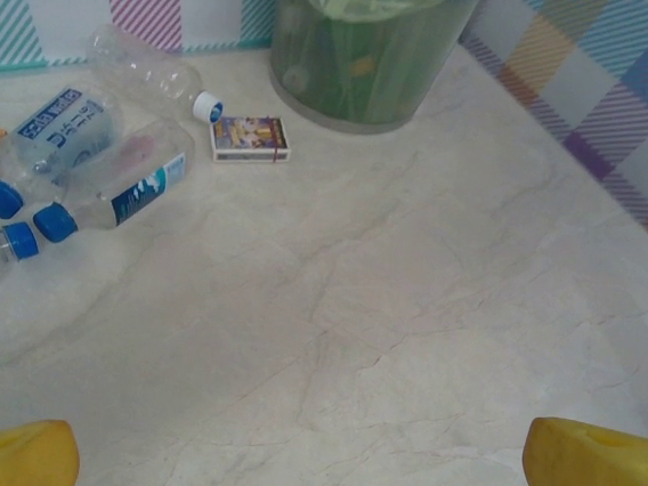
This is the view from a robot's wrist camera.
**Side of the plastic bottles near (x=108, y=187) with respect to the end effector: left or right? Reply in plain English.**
Left, judging by the image.

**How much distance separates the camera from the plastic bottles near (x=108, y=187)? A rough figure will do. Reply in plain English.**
About 39 centimeters from the camera.

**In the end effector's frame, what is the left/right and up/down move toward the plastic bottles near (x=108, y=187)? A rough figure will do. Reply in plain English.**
It's 16 centimeters to the left and 3 centimeters down.

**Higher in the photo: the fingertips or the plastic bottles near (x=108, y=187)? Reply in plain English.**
In the photo, the plastic bottles near (x=108, y=187) appears higher than the fingertips.

